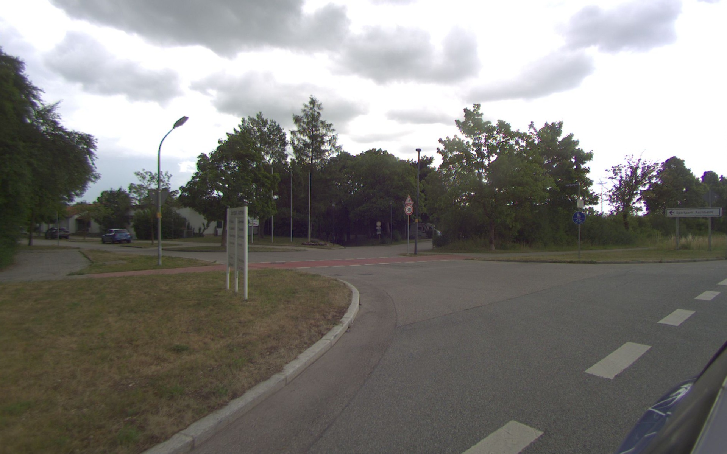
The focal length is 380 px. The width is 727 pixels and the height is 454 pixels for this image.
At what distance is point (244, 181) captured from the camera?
26592mm

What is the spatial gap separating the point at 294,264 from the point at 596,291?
35.5ft

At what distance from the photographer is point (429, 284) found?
9.81 metres

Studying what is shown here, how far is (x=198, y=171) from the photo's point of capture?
28.9 meters

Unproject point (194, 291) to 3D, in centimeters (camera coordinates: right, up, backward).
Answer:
(-357, -143, -816)

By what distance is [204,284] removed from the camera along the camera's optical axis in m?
9.28

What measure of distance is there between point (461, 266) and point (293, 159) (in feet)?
101

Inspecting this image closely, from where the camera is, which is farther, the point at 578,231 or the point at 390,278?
the point at 578,231

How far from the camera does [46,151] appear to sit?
50.5 ft

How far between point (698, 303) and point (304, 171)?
133 ft

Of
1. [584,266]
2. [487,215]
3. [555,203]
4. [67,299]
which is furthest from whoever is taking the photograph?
[555,203]

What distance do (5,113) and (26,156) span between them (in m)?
1.77

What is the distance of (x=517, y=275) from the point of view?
11.4 m

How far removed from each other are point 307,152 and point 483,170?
70.0ft

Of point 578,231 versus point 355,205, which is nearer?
point 578,231

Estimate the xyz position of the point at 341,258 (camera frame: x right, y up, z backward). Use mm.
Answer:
(-868, -1739, -18846)

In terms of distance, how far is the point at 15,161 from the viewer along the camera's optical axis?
1411 centimetres

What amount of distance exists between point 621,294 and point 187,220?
48201 millimetres

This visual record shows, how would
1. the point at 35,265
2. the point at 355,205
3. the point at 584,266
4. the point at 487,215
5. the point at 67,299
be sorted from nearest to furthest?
1. the point at 67,299
2. the point at 584,266
3. the point at 35,265
4. the point at 487,215
5. the point at 355,205

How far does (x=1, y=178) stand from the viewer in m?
14.3

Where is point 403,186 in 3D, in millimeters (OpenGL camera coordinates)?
(5479, 4316, -46521)

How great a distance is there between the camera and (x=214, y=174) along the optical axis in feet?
83.4

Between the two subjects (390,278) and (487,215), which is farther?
(487,215)
